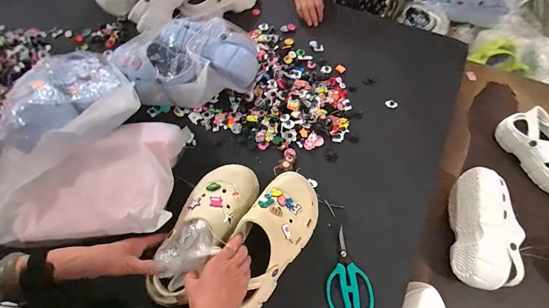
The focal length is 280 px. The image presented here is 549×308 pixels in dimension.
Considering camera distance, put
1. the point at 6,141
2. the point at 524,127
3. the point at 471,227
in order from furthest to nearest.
the point at 524,127 > the point at 471,227 > the point at 6,141

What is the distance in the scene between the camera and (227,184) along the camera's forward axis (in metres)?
0.528

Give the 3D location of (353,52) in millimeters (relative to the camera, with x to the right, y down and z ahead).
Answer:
(221, -286, 782)

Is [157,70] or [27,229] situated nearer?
[27,229]

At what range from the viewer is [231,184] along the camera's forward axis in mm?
526

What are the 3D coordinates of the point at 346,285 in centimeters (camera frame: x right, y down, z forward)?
(13.3, 24.6, 51.7)

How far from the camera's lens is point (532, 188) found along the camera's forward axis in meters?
0.715

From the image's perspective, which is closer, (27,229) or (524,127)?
(27,229)

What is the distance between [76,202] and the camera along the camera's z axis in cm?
48.9

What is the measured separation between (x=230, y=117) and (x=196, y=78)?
11.9 cm

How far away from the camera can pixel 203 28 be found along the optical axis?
63.9 cm

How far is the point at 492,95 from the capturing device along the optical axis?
858 millimetres

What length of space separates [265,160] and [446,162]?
0.468 meters

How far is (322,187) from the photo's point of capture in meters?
0.608

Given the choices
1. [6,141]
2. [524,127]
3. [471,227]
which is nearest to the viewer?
[6,141]

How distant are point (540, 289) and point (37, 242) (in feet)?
3.375

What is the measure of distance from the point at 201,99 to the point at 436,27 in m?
0.927

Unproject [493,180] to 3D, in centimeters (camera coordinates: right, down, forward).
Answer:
(48.3, 5.8, 61.3)

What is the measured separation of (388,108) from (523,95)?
50.7 centimetres

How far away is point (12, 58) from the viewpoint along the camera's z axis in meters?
0.789

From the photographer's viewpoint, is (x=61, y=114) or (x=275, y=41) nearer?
(x=61, y=114)

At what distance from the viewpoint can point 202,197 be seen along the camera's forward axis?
0.512 m

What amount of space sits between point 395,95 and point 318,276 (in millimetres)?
488
